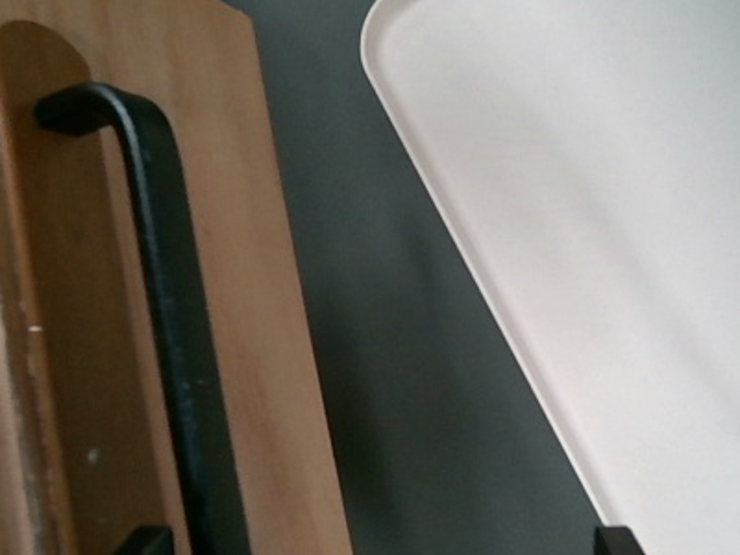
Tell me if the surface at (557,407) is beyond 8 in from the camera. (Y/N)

Y

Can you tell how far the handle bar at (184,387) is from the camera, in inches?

The camera is 5.7 in from the handle bar at (184,387).

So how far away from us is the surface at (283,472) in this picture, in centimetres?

Somewhere near 21.1 cm.

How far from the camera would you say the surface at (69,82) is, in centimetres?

The depth is 17.0 cm.

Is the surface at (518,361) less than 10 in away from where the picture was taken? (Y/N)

N

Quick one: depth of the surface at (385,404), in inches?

Estimated at 16.8 in.

